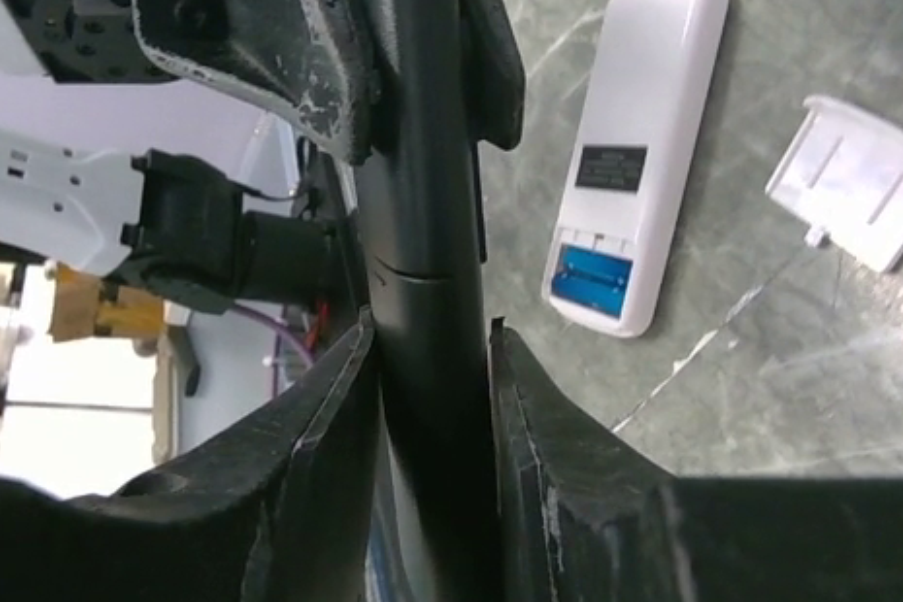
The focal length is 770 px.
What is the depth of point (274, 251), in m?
0.502
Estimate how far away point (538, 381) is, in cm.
11.3
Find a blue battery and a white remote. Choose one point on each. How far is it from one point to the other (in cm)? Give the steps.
Blue battery: pixel (602, 282), depth ≈ 28.6 cm
White remote: pixel (657, 78), depth ≈ 27.4 cm
Gap in the image plane ≈ 7.6 cm
Depth gap = 28.6 − 27.4 = 1.2 cm
Distance = √(gap in the image plane² + depth gap²) = √(7.6² + 1.2²) = 7.7 cm
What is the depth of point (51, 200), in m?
0.415
